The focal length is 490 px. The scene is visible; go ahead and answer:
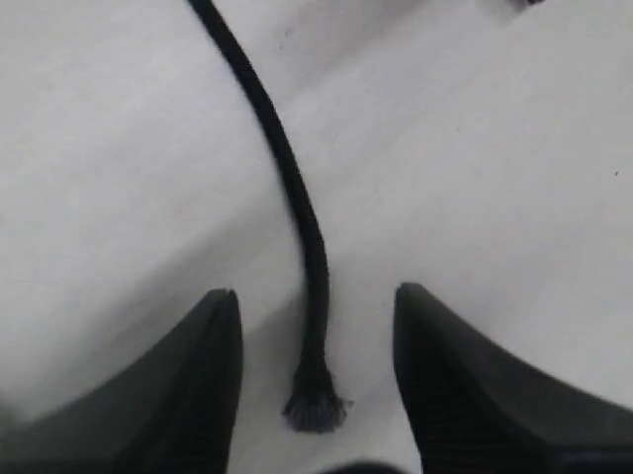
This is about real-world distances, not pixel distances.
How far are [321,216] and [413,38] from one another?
0.240 ft

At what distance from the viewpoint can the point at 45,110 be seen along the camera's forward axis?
0.495 ft

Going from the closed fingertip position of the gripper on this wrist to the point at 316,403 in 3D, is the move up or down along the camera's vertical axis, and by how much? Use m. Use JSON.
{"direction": "down", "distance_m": 0.035}

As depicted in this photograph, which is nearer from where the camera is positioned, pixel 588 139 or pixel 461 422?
pixel 461 422

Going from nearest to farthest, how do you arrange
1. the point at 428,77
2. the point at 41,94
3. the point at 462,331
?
the point at 462,331 < the point at 41,94 < the point at 428,77

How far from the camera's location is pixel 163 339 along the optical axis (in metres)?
0.091

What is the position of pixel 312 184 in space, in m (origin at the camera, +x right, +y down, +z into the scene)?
(-0.001, -0.011, 0.172)

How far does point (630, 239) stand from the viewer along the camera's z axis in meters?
0.206

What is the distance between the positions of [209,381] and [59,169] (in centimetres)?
9.8

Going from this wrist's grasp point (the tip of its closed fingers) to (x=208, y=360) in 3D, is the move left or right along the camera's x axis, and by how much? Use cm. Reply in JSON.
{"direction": "left", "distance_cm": 2.1}

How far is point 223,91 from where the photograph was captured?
16.3 centimetres

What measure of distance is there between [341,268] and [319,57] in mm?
75

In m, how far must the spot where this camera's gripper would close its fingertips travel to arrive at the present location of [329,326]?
0.058

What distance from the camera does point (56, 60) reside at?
0.495 ft

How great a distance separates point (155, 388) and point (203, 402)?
1.5 cm

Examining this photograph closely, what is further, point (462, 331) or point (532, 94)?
point (532, 94)

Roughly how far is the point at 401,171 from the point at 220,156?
66mm

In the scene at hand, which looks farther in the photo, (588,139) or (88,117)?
(588,139)

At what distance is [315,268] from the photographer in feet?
0.563

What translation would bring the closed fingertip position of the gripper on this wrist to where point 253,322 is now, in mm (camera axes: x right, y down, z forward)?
(-23, 6, 50)

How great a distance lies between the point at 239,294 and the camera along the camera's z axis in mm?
168

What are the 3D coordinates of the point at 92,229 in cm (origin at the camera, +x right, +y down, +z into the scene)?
(-7.1, 0.5, 15.6)

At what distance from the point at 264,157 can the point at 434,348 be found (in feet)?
0.324

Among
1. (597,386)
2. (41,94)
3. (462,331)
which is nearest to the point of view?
(462,331)

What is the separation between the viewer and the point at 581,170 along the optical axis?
0.649ft

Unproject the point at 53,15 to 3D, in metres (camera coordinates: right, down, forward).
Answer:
(-0.080, -0.061, 0.150)

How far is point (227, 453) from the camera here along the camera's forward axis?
10.6 centimetres
